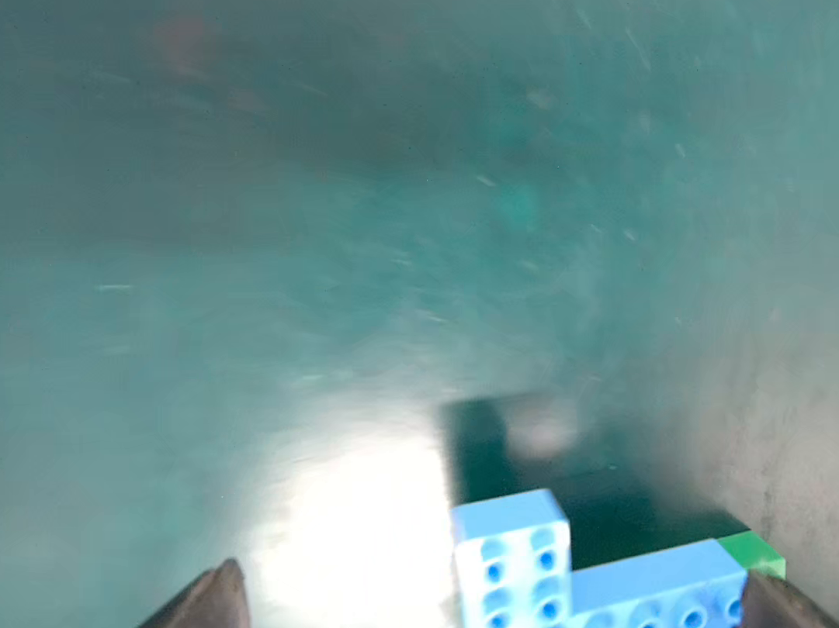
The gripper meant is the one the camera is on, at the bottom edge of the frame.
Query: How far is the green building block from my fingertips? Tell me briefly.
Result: About 0.150 metres.
